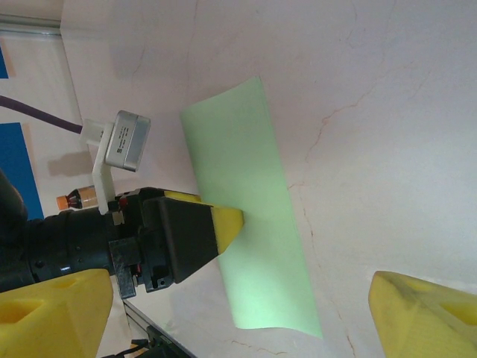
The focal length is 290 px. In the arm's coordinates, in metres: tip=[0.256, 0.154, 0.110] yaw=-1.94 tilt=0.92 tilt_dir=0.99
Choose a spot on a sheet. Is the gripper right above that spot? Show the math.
Sheet: pixel (253, 224)
Spot straight below the gripper: (391, 208)
Offset right in the image ≈ -0.109 m
Offset up in the image ≈ -0.050 m
Image right, in the arm's axes = (cos(yaw), sin(yaw)) = (cos(-1.94), sin(-1.94)) = (-0.361, -0.933)
Image up, in the arm's axes = (-sin(yaw), cos(yaw)) = (0.933, -0.361)
Move = offset right × image right + offset up × image up = -0.109 × (-0.361, -0.933) + (-0.050) × (0.933, -0.361) = (-0.007, 0.120) m
Goal = tip + move = (0.256, 0.154) + (-0.007, 0.120) = (0.249, 0.274) m
Length of the move = √((-0.007)² + 0.120²) = 0.120 m
Lined up (within 0.02 m)? 0.120 ≥ 0.02, so no
